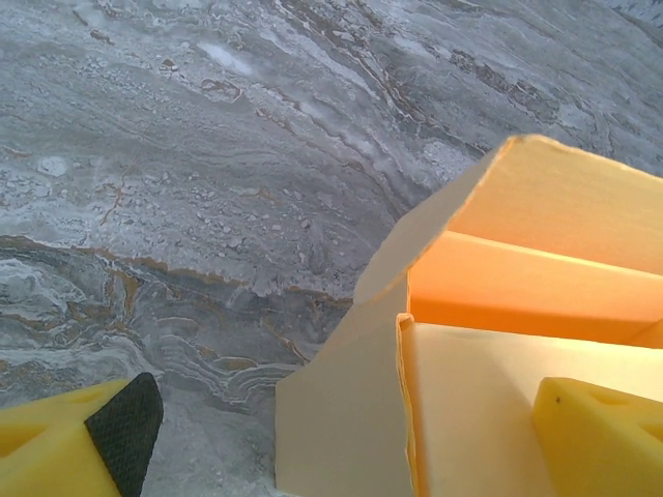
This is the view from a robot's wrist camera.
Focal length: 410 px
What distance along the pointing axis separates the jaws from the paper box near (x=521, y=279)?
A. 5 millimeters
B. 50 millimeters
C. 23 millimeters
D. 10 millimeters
B. 50 millimeters
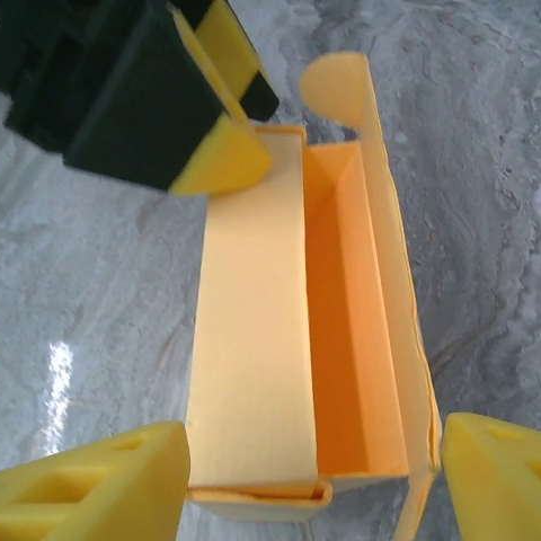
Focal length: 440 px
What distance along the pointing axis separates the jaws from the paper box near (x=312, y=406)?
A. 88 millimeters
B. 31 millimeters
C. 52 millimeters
B. 31 millimeters
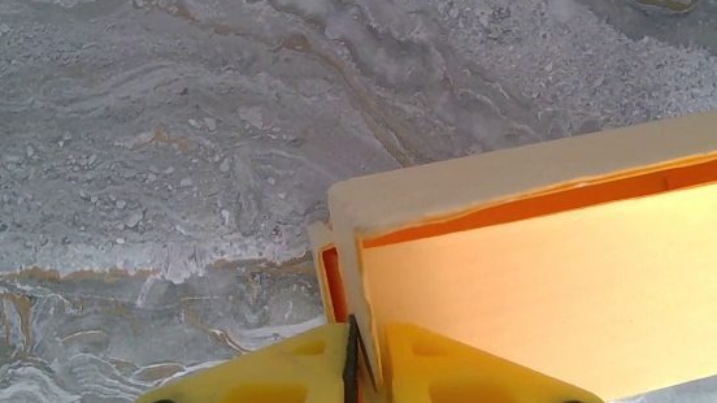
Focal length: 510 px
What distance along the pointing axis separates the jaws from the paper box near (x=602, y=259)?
10 millimeters
